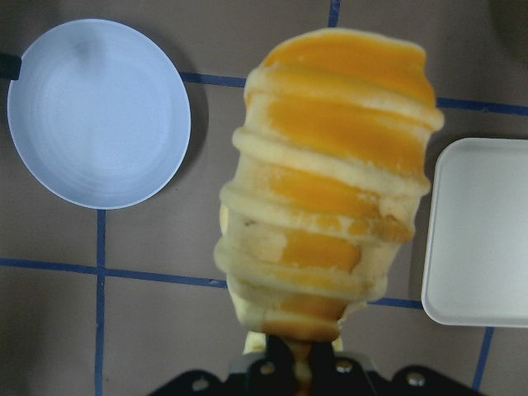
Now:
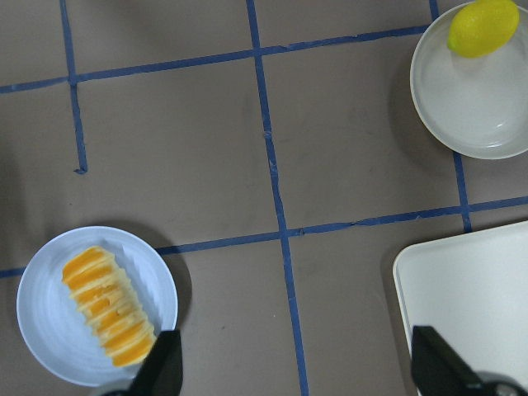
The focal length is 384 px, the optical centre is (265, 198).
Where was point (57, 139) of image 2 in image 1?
out of view
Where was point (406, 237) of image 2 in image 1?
[463, 128]
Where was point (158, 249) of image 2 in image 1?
[182, 73]
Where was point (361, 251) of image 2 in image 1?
hidden
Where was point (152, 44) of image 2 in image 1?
out of view
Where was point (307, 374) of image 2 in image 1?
hidden
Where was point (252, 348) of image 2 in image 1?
hidden
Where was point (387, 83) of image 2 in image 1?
out of view
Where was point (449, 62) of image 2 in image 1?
out of view
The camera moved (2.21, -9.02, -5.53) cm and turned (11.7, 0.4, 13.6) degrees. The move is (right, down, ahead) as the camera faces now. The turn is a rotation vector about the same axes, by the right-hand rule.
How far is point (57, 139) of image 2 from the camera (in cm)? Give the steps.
In image 1: out of view, so can't triangulate
Depth by eye ≈ 49.9 cm
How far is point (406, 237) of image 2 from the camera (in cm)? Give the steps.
In image 1: (463, 128)
Lens distortion: small
Without the rotation = (463, 128) rotated by (-11.7, -0.4, -13.6) degrees = (442, 164)
Shift in y = 164 − 237 = -73 px
Pixels from centre = 164 − 198 = -34 px
Depth = (focal length × move down − pixels from centre × move ahead) / shift = (384 × (-9.02) − (-34) × (-5.53)) / (-73) = (-3463.68 − 188.02) / (-73) = -3651.7 / (-73) = 50.0 cm
